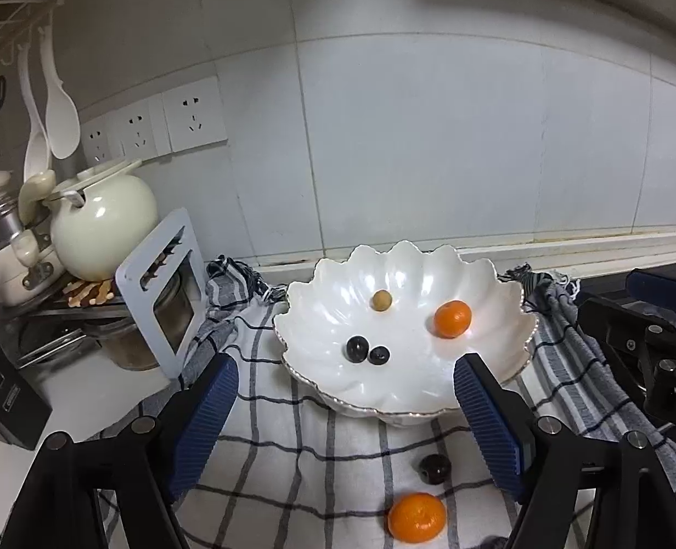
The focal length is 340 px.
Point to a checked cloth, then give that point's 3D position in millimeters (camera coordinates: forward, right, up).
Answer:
(295, 471), at (274, -40, -184)

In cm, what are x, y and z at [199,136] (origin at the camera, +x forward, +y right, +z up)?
(40.3, -18.9, 18.6)

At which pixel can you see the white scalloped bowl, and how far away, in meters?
(405, 329), 0.415 meters

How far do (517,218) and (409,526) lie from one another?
0.450m

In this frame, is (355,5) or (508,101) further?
(508,101)

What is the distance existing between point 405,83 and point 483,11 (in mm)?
156

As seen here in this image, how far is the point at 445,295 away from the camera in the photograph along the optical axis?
44.5 cm

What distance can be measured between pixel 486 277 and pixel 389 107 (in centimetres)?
25.3

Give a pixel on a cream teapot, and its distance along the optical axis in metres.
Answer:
[103, 225], 0.316 metres

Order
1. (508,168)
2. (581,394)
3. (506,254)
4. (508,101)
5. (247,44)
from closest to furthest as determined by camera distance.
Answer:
(581,394) < (247,44) < (508,101) < (508,168) < (506,254)

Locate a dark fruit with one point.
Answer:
[435,469]

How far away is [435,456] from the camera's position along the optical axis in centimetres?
25.4

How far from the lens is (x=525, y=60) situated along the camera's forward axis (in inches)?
13.27

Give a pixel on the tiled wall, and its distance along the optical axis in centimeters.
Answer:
(460, 142), 41.1 centimeters

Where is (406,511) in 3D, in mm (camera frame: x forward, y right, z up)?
(203, 50, -177)

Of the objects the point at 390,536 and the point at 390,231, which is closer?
the point at 390,536

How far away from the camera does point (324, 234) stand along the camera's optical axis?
1.607 feet

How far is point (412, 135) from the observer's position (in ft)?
1.342

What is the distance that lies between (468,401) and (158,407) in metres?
0.349

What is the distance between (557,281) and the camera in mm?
467

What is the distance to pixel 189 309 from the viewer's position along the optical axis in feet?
1.505

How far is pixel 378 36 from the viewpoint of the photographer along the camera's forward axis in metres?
0.339
